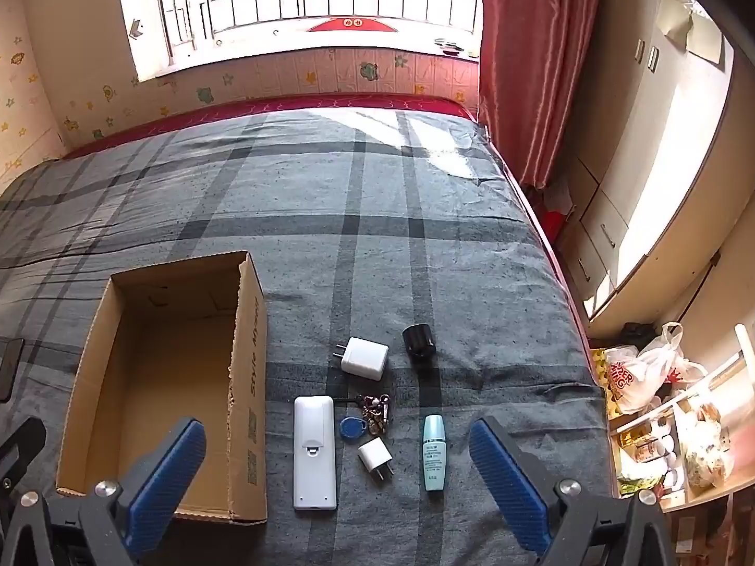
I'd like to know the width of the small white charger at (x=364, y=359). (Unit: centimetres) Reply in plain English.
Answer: 5.4 cm
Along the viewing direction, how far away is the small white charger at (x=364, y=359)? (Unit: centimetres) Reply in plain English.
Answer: 38.5 cm from the camera.
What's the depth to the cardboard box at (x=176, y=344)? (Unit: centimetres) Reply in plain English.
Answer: 42.7 cm.
